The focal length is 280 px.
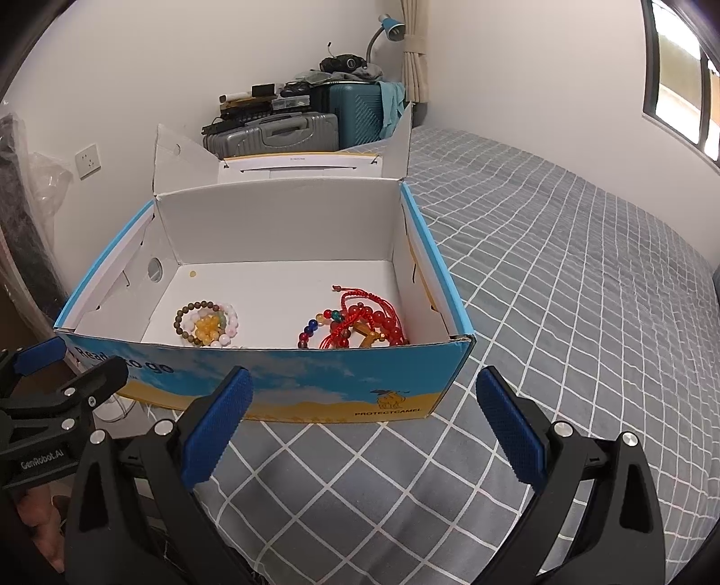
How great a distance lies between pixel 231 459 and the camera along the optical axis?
183mm

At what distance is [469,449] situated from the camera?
0.20 metres

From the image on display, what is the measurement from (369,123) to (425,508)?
3.768 ft

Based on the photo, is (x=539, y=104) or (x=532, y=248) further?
(x=539, y=104)

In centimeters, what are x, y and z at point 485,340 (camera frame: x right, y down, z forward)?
(13.0, 5.3, 28.5)

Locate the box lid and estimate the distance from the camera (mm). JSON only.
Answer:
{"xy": [293, 164], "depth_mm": 504}

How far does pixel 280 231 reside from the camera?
343 millimetres

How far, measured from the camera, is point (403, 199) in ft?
0.98

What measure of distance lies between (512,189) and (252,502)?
2.983 feet

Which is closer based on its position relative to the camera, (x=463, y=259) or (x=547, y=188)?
(x=463, y=259)

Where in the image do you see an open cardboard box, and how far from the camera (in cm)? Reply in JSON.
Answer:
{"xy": [315, 387], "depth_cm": 17.0}

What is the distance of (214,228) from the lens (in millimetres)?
328

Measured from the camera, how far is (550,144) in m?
0.83

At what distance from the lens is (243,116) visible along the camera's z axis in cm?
71.7

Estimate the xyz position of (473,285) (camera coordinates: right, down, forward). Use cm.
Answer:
(14.3, -1.1, 35.7)

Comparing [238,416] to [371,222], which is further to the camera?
[371,222]

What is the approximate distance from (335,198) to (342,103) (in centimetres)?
79.8

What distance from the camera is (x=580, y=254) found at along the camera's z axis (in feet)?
1.55

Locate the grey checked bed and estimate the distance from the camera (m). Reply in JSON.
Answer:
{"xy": [563, 270], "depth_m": 0.416}

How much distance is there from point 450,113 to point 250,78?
88.8cm
